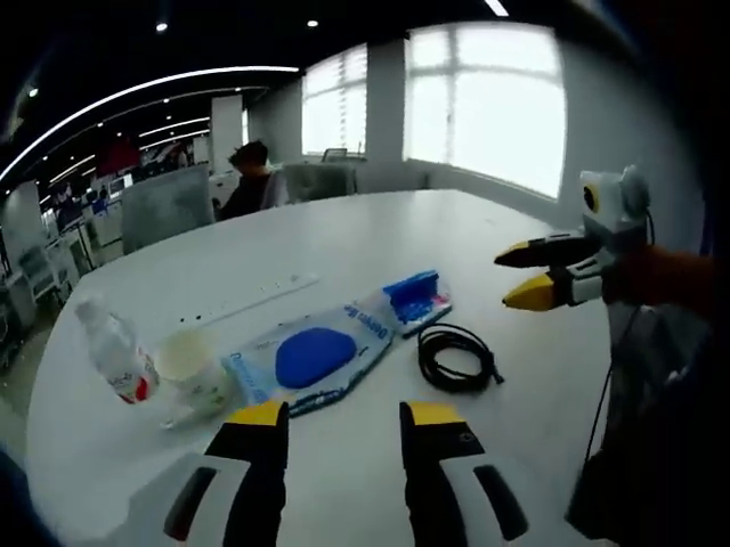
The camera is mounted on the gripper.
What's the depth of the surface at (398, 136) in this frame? The depth is 256.4 centimetres.
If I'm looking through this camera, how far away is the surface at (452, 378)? Looks like 26.9 centimetres.
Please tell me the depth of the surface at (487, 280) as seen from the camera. The camera is 48.1 centimetres from the surface at (487, 280).
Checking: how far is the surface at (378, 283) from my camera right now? Maybe 46.5 centimetres.
